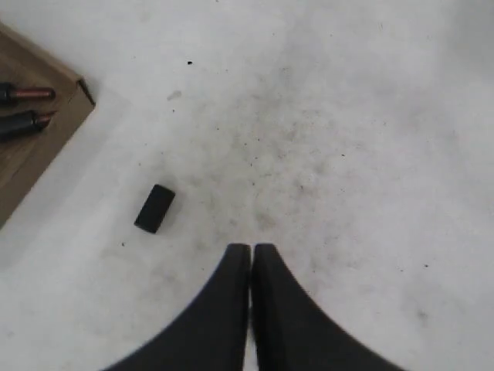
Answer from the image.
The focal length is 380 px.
[request] Looking at this picture, how long is the sleeve (centimeters)? Digits only.
[reply] 3.5
[request] Would you mind estimating how wide the sleeve is (centimeters)? Digits only.
[reply] 1.7
